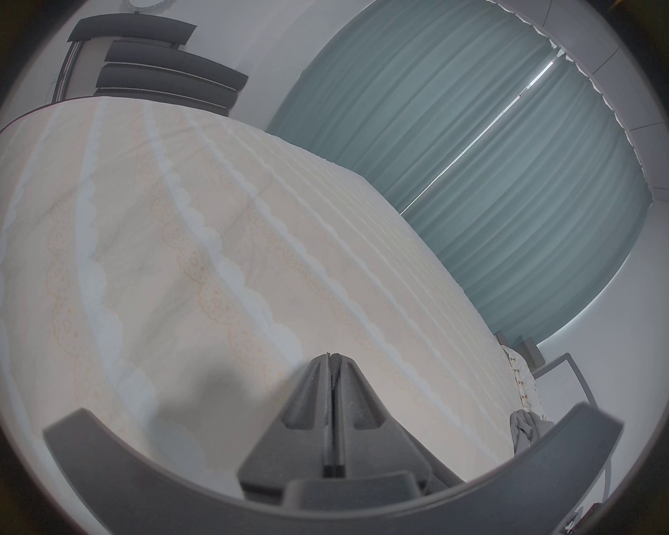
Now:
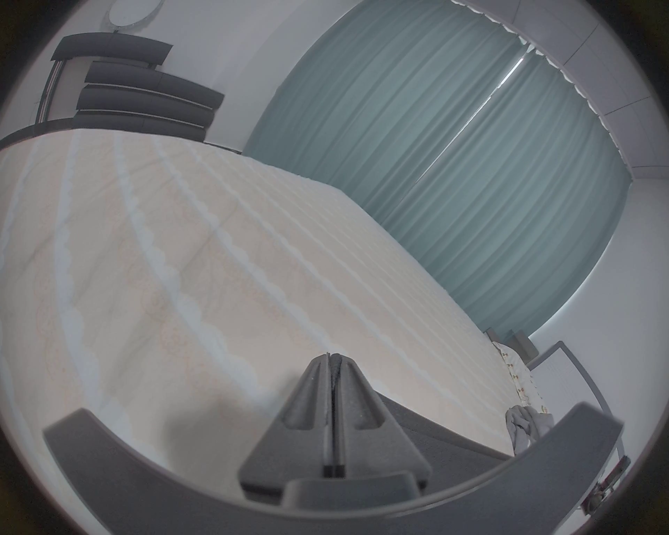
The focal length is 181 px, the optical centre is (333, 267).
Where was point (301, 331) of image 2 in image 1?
[341, 306]
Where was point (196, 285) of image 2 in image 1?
[237, 250]
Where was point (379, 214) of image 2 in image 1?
[398, 205]
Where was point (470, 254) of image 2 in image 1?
[488, 254]
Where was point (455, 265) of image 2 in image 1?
[472, 263]
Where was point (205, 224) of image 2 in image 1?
[243, 192]
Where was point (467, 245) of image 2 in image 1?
[486, 244]
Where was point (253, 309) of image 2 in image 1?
[295, 279]
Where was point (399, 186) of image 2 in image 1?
[422, 179]
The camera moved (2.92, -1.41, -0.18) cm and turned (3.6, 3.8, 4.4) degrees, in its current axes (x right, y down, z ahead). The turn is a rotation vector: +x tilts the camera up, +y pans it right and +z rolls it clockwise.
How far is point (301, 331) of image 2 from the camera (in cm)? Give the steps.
Match in image 1: (341, 306)
Lens distortion: small
Without the rotation = (341, 306) rotated by (-3.6, -3.8, -4.4) degrees = (332, 318)
Shift in x = 332 - 301 = 31 px
Pixels from centre = 332 - 333 = -1 px
Depth = (focal length · move right - pixels from centre · move ahead) / shift = (181 · 2.92 - (-1) · (-0.18)) / 31 = (528.52 - 0.18) / 31 = 528.34 / 31 = 17.0 cm
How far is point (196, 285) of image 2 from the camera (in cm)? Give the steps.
Match in image 1: (237, 250)
Lens distortion: too large to triangulate
Estimated depth ≈ 12.3 cm
